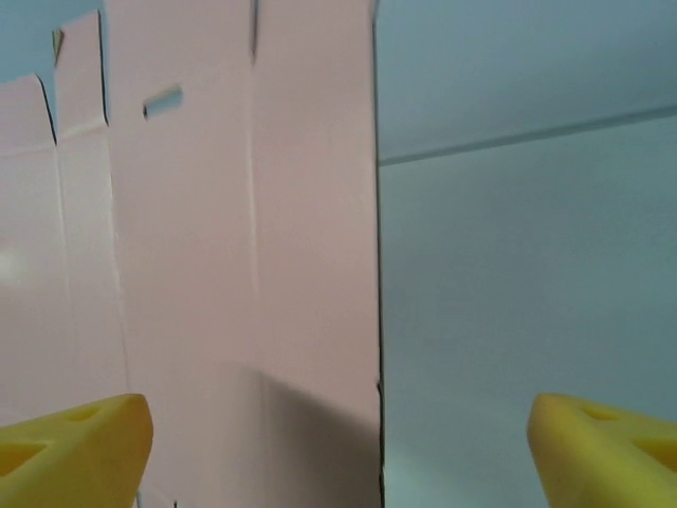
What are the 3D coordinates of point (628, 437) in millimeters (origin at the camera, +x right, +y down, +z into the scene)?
(50, 32, 70)

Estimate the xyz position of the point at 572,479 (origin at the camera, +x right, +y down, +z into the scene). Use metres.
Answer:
(0.045, 0.043, 0.078)

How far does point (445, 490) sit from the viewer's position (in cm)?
28.8

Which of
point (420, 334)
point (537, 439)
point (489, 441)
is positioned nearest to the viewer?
point (537, 439)

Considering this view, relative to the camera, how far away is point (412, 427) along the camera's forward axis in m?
0.330

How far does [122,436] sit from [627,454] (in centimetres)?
9.1

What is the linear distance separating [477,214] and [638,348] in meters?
0.125

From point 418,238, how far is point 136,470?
0.263 meters

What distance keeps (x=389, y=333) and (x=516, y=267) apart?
12.7cm

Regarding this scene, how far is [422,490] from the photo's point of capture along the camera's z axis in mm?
297

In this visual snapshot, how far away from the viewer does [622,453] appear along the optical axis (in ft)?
0.217

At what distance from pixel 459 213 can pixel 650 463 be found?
240 mm

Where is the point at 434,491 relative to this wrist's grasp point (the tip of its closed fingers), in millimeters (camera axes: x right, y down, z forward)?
(66, 133, 198)

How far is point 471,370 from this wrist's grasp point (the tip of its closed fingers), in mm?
241

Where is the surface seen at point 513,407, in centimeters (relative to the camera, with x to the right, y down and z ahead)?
(12.2, 10.8, 28.8)

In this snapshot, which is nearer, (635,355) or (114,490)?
(114,490)

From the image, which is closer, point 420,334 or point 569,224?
point 569,224

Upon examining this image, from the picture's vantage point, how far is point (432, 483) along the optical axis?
29.6 cm

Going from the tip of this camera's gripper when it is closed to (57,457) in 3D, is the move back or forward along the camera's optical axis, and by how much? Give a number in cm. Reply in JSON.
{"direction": "back", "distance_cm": 2.9}

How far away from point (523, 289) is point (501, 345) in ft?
0.149

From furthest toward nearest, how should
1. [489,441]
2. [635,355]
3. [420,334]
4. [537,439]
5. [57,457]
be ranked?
1. [420,334]
2. [489,441]
3. [635,355]
4. [537,439]
5. [57,457]

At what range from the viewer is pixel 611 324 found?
0.247 m

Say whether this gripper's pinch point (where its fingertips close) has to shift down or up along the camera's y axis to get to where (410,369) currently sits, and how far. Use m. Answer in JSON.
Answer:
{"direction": "down", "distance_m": 0.061}

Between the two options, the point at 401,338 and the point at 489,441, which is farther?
the point at 401,338

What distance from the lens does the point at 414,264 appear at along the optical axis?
330 mm

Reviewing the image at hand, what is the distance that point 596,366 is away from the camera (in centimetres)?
25.9

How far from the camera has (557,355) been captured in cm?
27.2
